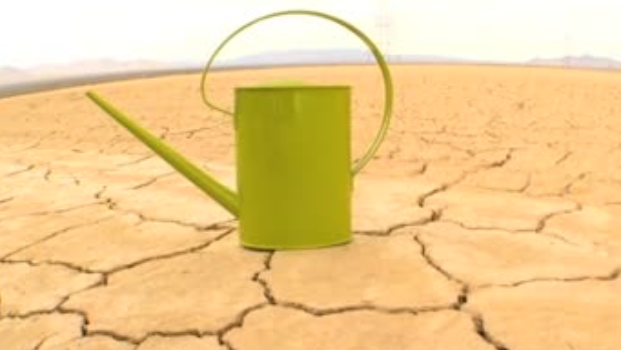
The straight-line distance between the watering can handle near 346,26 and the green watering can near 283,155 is 0.165 m.
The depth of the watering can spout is 0.927 m.
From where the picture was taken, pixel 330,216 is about 0.941 m away.
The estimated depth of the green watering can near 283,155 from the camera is 0.896 m.
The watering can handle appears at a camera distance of 0.887 m.
